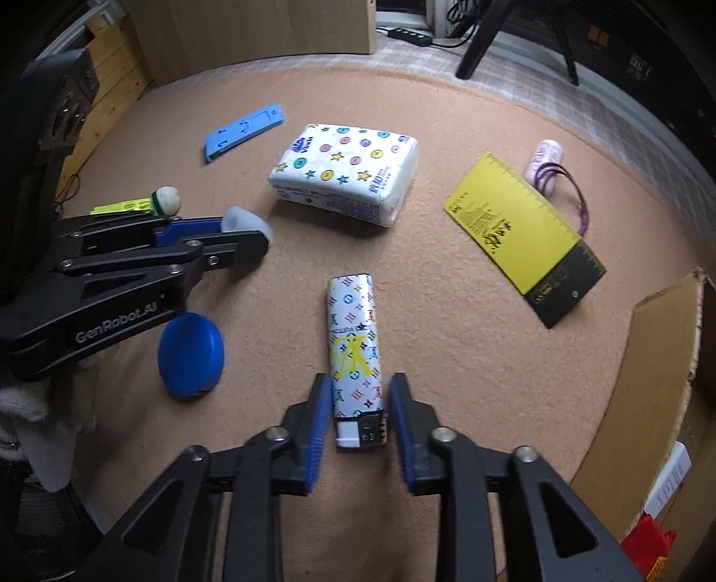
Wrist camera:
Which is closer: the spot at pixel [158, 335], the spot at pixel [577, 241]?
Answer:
spot at pixel [577, 241]
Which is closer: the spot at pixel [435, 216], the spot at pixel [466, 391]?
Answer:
spot at pixel [466, 391]
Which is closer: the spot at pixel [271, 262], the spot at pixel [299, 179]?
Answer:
spot at pixel [299, 179]
